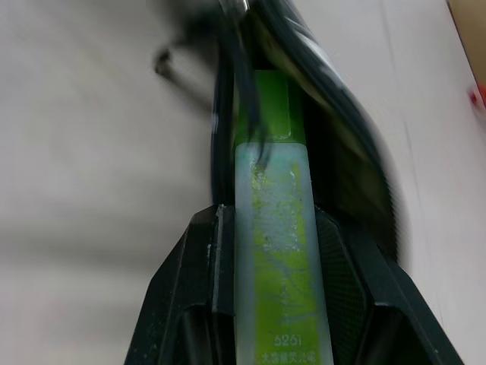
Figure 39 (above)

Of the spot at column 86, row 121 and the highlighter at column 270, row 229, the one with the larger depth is the spot at column 86, row 121.
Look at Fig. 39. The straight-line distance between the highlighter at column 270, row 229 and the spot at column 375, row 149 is 1.4 inches.
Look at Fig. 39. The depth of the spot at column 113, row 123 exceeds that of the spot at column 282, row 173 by 2.2 inches.
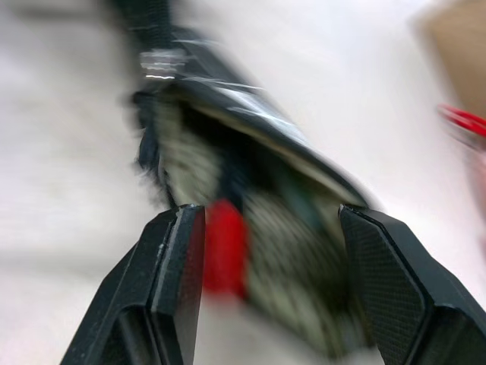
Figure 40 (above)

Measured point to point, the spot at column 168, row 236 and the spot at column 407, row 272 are 2.2 inches apart.
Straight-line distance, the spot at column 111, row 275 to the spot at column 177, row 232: 0.7 inches.
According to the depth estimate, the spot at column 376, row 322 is 3.0 inches from the camera.
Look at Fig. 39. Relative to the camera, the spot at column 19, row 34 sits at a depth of 5.2 inches.
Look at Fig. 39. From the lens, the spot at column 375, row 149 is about 3.2 inches away.
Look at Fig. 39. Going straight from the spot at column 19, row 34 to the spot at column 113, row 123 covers 2.1 inches.
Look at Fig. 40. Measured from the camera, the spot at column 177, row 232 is 2.9 inches away.
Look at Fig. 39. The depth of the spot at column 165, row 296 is 2.4 inches.
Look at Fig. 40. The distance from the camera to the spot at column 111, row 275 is 2.5 inches.
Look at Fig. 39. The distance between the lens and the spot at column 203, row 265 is 2.6 inches.
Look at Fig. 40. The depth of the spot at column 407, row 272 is 2.5 inches.
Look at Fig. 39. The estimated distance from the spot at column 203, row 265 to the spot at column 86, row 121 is 4.1 inches.
